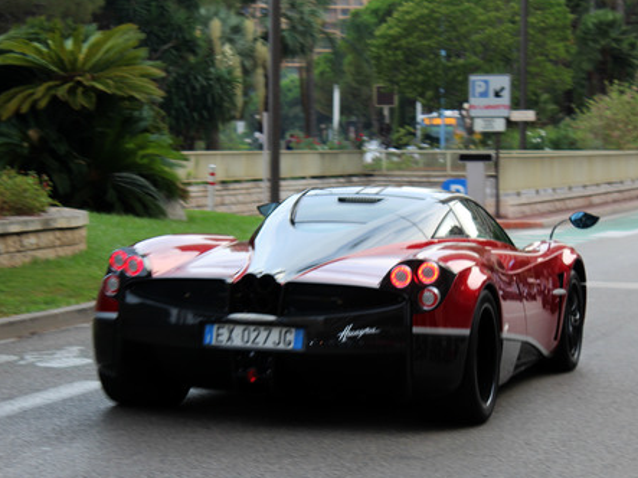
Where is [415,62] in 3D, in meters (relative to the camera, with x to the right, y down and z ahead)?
(4.10, -7.49, 56.07)

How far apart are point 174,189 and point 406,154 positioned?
62.0 ft

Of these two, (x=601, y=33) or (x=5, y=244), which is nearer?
(x=5, y=244)

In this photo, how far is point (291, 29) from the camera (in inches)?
2374

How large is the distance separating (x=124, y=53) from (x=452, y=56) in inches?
1523

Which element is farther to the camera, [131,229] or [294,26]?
[294,26]

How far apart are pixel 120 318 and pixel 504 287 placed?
2.05m

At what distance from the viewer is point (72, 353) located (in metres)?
9.42

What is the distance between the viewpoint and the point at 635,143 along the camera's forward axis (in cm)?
4638

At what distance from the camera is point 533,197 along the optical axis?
3142 cm

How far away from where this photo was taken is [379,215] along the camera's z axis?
279 inches

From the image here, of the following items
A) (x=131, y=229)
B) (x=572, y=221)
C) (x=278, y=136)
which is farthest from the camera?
(x=278, y=136)

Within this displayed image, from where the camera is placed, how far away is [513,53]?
5662cm

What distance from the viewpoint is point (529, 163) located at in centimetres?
3176

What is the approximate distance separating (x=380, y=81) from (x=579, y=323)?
168 feet

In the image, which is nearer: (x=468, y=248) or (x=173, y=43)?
(x=468, y=248)

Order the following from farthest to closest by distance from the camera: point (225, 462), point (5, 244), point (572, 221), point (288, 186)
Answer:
point (288, 186), point (5, 244), point (572, 221), point (225, 462)

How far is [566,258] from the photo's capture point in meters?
8.67

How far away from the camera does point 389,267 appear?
6352 mm

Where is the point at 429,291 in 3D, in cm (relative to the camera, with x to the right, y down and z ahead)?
(52, 25, 623)

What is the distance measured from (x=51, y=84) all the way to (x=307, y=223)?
11964mm

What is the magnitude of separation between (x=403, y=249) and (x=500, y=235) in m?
1.54

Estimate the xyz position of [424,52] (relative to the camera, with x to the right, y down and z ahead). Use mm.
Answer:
(4455, -7904, 55965)
